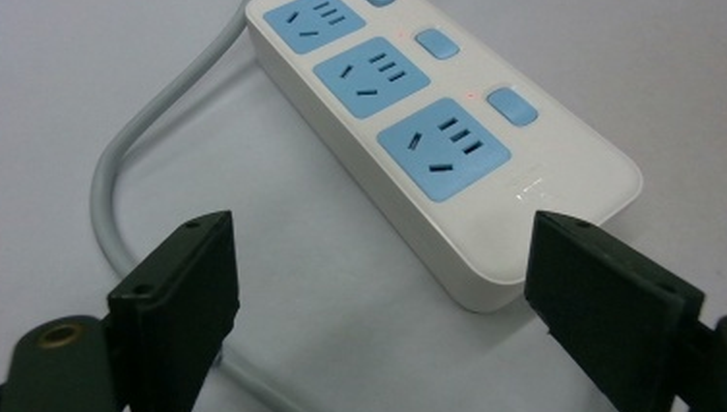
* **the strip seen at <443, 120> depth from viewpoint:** 15 centimetres
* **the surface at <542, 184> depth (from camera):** 14 centimetres
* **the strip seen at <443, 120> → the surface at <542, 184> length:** 4 centimetres
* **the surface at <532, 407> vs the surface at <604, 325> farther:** the surface at <532, 407>
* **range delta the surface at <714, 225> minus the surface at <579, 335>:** 8 centimetres
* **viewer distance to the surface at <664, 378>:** 7 centimetres
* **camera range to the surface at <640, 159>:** 18 centimetres
